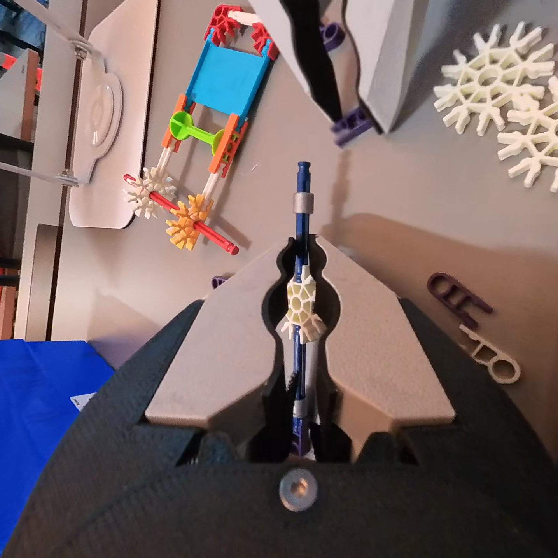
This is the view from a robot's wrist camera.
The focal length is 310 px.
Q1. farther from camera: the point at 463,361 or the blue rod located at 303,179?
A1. blue rod located at 303,179

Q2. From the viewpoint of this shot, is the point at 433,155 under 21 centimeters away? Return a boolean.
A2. True

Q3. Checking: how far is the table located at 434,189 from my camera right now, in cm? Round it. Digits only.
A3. 12

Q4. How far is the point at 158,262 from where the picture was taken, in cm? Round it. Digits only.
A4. 26

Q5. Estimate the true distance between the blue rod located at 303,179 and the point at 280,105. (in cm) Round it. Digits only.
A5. 7

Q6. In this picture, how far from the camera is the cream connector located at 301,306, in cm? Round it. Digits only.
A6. 15

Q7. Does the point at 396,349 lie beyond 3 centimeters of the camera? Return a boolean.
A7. True

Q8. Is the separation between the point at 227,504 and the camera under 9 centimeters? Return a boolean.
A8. True

